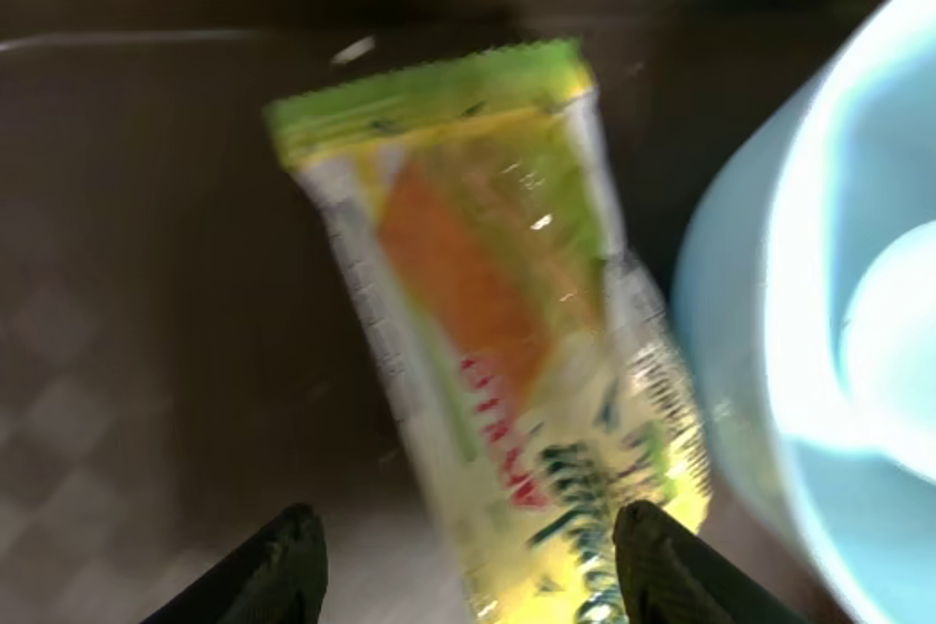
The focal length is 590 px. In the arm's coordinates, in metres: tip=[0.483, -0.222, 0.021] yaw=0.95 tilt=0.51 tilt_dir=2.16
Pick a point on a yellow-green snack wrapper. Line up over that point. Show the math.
Yellow-green snack wrapper: pixel (444, 159)
Where the gripper would land: (456, 526)
Offset right in the picture: about -0.003 m
Offset up in the picture: about 0.062 m
Picture right, in the arm's axes = (cos(yaw), sin(yaw)) = (cos(0.95), sin(0.95)) = (0.582, 0.813)
Picture up, in the arm's axes = (-sin(yaw), cos(yaw)) = (-0.813, 0.582)
Move = offset right * picture right + offset up * picture up = -0.003 * (0.582, 0.813) + 0.062 * (-0.813, 0.582) = (-0.052, 0.034) m
New position = tip + move = (0.483, -0.222) + (-0.052, 0.034) = (0.431, -0.188) m
Distance to move = sqrt((-0.052)^2 + 0.034^2) = 0.062 m
Already lined up (within 0.02 m)? 0.062 >= 0.02, so no
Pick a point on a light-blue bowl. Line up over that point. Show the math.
Light-blue bowl: pixel (900, 143)
Where the gripper would land: (456, 526)
Offset right in the picture: about 0.111 m
Offset up in the picture: about 0.080 m
Picture right, in the arm's axes = (cos(yaw), sin(yaw)) = (cos(0.95), sin(0.95)) = (0.582, 0.813)
Picture up, in the arm's axes = (-sin(yaw), cos(yaw)) = (-0.813, 0.582)
Move = offset right * picture right + offset up * picture up = 0.111 * (0.582, 0.813) + 0.080 * (-0.813, 0.582) = (0.000, 0.137) m
New position = tip + move = (0.483, -0.222) + (0.000, 0.137) = (0.483, -0.085) m
Distance to move = sqrt(0.000^2 + 0.137^2) = 0.137 m
Already lined up (within 0.02 m)? 0.137 >= 0.02, so no
